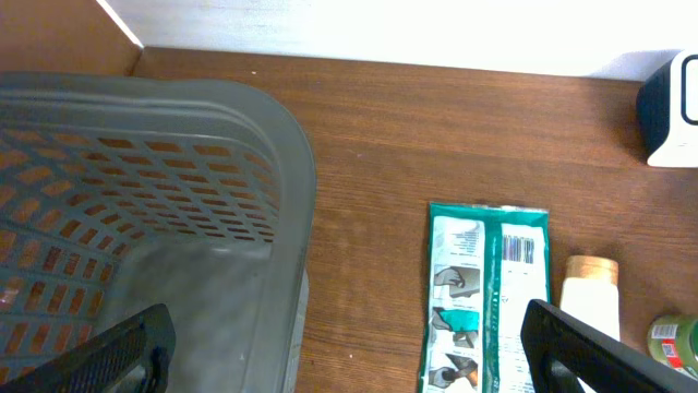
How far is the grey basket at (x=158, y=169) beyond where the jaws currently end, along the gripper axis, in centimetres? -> ~18.3 centimetres
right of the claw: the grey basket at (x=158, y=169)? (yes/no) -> no
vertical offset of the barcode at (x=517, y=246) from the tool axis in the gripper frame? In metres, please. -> down 0.163 metres
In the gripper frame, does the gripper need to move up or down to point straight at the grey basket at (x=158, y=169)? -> down
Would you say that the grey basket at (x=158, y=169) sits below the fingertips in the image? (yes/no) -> no
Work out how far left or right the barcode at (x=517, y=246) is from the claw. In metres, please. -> right 0.198 metres
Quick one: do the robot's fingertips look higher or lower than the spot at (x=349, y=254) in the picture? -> lower
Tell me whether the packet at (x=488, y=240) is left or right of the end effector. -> right
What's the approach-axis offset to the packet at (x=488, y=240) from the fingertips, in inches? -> ~11.3 inches
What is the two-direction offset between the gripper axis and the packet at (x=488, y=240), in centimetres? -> right 16.5 centimetres, then down 16.1 centimetres
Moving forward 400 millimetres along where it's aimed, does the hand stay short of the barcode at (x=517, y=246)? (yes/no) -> no
